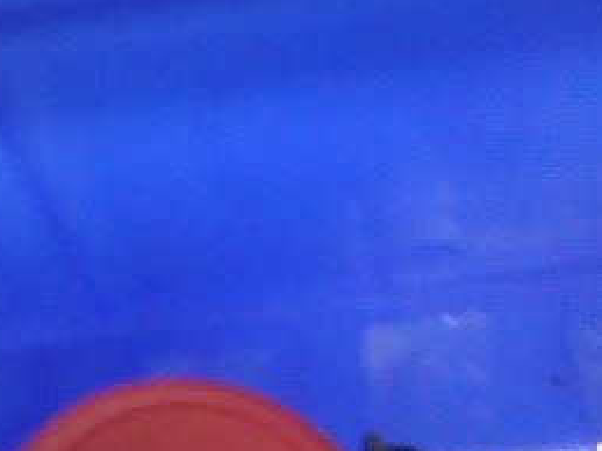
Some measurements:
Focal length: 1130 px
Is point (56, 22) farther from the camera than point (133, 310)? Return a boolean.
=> false
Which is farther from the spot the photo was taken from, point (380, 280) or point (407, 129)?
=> Point (380, 280), by depth.
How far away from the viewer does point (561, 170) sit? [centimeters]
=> The camera is 25.0 centimeters from point (561, 170).
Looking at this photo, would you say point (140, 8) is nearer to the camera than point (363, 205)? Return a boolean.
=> true
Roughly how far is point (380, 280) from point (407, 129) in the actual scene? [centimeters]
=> Estimated: 6.0 centimeters.
